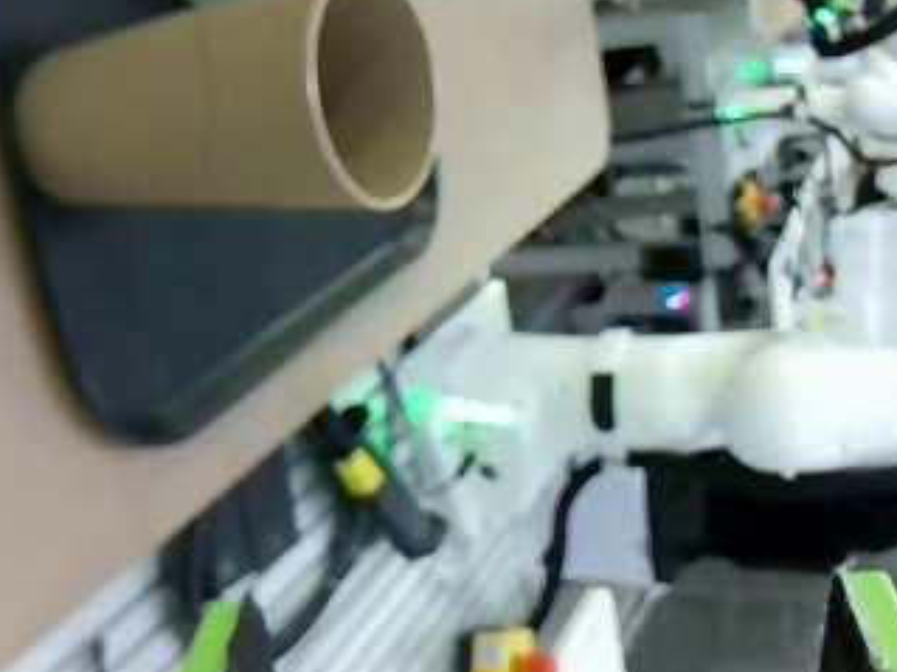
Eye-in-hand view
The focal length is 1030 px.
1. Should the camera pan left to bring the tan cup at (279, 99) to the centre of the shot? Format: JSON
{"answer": "yes"}
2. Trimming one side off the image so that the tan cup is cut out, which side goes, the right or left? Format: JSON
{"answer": "left"}
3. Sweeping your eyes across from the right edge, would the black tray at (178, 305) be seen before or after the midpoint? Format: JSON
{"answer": "after"}
